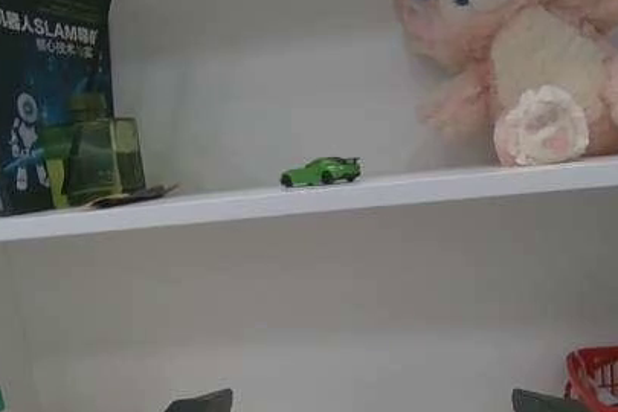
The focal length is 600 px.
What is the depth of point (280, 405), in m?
0.788
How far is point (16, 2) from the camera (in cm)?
59.8
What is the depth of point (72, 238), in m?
0.785
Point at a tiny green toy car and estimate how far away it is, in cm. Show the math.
Position in the image: (321, 171)
Edge pixels: (280, 176), (361, 167)
Apparent size = √((361 - 280)² + (176 - 167)²) = 81 px
Real size ≈ 7.9 cm
Depth = focal length · real size / apparent size = 600 · 7.9 / 81 = 58.5 cm
